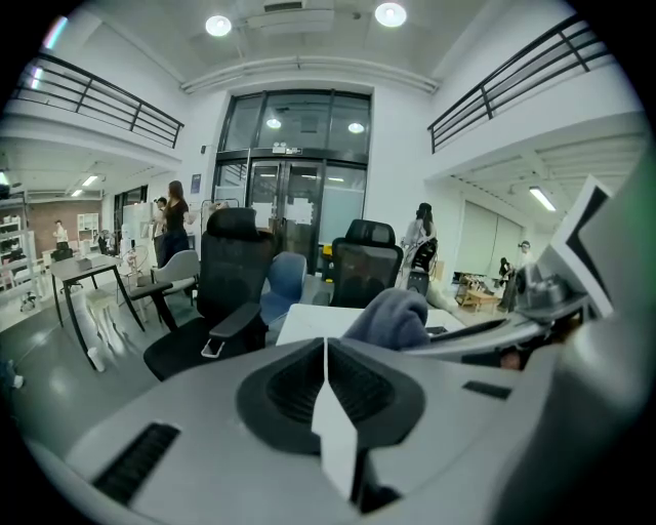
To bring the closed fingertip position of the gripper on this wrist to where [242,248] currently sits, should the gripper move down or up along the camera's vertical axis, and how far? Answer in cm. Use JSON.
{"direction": "up", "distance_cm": 13.1}

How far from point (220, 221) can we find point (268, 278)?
29.22 inches

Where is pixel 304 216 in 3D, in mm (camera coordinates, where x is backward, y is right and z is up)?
(-3210, -442, 980)

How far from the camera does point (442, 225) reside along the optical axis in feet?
9.66

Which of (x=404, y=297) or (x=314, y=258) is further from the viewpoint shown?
(x=314, y=258)

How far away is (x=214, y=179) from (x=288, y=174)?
1834 mm

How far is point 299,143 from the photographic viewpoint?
9.437 feet

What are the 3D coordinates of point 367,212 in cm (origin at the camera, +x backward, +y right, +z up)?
(-296.3, 83.7, 100.3)

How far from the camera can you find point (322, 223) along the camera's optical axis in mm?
3270

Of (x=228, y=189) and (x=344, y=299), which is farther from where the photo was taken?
(x=228, y=189)

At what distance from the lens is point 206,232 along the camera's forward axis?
80.9 centimetres

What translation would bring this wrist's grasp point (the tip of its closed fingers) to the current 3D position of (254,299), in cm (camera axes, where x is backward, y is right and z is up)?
(-65.5, -38.3, -14.4)

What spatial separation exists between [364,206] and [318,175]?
3.859ft

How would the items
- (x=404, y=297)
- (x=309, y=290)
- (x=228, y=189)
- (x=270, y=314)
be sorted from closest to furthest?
(x=404, y=297) → (x=270, y=314) → (x=309, y=290) → (x=228, y=189)

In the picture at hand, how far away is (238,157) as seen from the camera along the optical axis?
2806 mm

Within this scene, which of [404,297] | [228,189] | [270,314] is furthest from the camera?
[228,189]

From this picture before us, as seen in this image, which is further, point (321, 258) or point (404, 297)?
point (321, 258)

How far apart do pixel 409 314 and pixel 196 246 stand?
4.19 meters

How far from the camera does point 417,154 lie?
2647 mm

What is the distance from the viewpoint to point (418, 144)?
2.59m

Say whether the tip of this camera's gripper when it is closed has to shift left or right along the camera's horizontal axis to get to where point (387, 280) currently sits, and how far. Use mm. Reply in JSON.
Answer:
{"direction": "right", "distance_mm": 439}

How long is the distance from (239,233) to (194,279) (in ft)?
3.92

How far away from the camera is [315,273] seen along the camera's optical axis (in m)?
3.46

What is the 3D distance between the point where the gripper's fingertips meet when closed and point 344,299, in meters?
0.98

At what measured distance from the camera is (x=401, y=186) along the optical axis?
2821mm

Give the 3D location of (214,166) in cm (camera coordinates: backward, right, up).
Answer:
(-282.3, -259.8, 225.8)

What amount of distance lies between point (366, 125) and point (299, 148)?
165.7cm
